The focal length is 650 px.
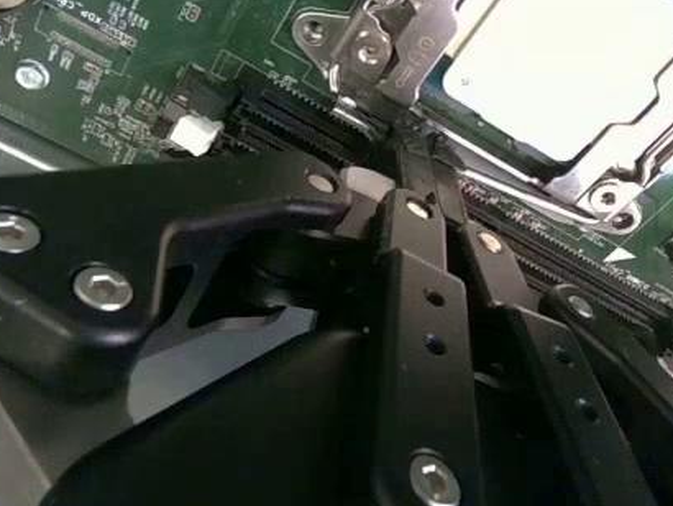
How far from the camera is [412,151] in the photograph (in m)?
0.145

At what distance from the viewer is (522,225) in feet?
0.564

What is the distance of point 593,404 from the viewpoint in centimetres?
8.6

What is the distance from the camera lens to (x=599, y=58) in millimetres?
134

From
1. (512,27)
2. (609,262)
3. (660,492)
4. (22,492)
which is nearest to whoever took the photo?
(22,492)

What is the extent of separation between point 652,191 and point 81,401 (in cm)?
14.4

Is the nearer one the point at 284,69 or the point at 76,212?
the point at 76,212

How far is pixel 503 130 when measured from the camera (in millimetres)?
148

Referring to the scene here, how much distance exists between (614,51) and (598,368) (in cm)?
6.9

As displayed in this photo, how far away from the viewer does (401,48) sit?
0.448ft

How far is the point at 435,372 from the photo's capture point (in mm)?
79

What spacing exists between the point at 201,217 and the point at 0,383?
0.032 meters

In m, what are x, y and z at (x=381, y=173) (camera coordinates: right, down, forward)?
(0.010, -0.018, 0.146)

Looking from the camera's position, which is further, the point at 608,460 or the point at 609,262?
the point at 609,262

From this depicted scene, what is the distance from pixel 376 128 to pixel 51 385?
0.104 m

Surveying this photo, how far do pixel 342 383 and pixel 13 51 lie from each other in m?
0.124

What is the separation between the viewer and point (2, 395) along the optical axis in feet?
0.223

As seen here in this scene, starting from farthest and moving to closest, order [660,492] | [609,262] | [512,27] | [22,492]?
[609,262] → [512,27] → [660,492] → [22,492]

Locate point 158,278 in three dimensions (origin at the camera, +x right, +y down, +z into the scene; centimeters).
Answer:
(-2.1, 0.3, 7.7)

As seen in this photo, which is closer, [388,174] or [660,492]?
[660,492]

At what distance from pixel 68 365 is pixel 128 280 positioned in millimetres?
11

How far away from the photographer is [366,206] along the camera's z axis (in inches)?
4.80

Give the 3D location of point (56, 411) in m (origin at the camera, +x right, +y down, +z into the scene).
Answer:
(-0.029, 0.016, 0.069)
